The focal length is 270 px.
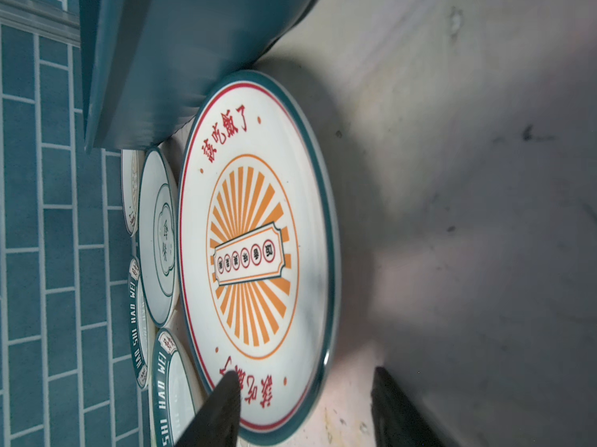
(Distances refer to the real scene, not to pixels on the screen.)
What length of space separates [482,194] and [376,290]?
4.4 centimetres

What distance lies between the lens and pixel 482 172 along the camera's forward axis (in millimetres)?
71

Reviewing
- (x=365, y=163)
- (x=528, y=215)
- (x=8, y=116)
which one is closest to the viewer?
(x=528, y=215)

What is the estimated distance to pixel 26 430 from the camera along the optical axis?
0.398 meters

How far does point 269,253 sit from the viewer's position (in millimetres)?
141

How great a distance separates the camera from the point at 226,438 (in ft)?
0.252

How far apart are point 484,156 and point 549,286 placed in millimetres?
33

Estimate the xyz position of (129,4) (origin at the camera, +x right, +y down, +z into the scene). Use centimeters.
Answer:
(-5.5, -6.7, 9.1)

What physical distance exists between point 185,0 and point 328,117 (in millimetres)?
63

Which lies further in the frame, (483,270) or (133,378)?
(133,378)

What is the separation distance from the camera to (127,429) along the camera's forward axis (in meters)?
0.476

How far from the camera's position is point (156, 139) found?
0.908 feet

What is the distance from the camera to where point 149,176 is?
32.7 cm

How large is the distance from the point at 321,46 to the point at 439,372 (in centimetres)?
12.2

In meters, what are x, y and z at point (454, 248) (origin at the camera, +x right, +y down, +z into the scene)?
(0.044, 0.007, 0.076)

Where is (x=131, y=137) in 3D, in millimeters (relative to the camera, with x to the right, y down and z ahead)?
(-156, -75, 255)

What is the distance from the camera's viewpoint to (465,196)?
74 millimetres

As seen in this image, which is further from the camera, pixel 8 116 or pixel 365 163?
pixel 8 116

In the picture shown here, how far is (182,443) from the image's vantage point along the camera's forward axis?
6.4 cm

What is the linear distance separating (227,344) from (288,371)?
0.244 feet

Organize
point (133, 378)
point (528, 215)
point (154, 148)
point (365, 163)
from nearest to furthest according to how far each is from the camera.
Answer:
1. point (528, 215)
2. point (365, 163)
3. point (154, 148)
4. point (133, 378)

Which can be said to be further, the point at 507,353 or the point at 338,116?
the point at 338,116

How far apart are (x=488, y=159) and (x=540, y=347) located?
44 mm
